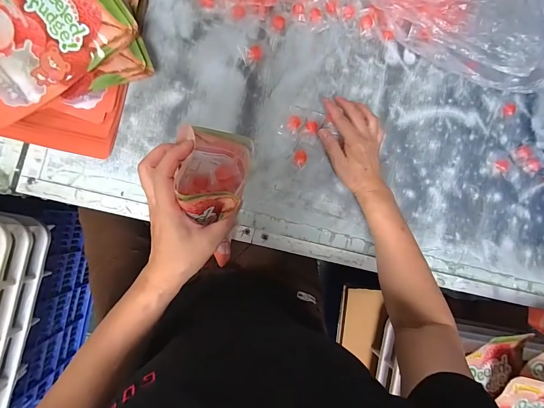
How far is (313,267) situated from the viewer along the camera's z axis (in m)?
0.644

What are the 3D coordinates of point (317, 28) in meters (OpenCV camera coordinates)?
(0.080, -0.303, 0.537)

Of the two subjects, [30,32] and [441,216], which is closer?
[30,32]

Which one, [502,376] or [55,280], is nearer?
[502,376]

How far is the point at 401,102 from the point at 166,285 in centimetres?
48.7

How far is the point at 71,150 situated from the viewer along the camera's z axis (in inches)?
19.59

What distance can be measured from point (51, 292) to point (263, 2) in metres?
0.860

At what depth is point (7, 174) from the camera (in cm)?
49.1

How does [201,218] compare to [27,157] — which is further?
[27,157]

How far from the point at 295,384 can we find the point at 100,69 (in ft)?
1.676

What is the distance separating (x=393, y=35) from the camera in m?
0.536

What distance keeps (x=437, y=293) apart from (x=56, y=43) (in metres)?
0.624

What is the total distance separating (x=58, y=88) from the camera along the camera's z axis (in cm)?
45.3

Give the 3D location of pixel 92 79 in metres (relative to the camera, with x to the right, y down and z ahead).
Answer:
(-0.252, -0.176, 0.457)

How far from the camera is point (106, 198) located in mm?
502

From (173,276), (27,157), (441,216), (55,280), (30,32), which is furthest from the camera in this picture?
(55,280)

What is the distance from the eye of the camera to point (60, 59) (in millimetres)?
445

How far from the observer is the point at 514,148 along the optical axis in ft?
1.865

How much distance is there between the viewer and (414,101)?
1.823 ft

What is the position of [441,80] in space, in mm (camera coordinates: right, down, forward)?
(315, -229, 563)

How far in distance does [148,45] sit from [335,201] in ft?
1.294

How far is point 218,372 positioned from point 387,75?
55.4cm

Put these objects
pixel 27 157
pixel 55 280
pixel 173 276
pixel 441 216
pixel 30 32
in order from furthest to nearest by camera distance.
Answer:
pixel 55 280
pixel 441 216
pixel 27 157
pixel 30 32
pixel 173 276
